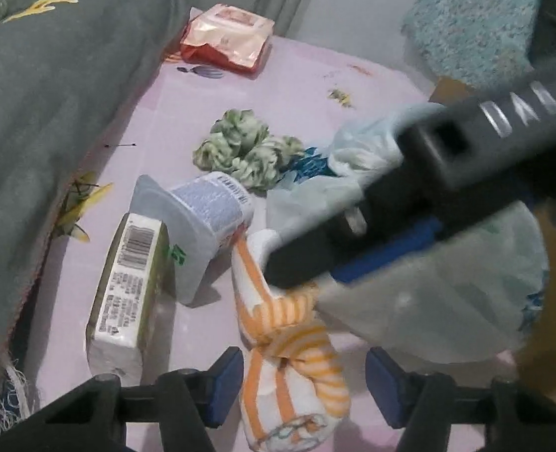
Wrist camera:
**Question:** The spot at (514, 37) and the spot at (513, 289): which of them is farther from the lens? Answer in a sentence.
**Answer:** Comparing the spot at (513, 289) and the spot at (514, 37), the more distant object is the spot at (514, 37).

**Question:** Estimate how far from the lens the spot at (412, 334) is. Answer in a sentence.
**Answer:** Seen from the camera, the spot at (412, 334) lies at a depth of 22.4 cm.

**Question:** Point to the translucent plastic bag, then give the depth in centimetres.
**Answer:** (441, 287), 21.9 cm

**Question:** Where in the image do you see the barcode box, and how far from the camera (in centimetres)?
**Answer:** (127, 287), 15.4 cm

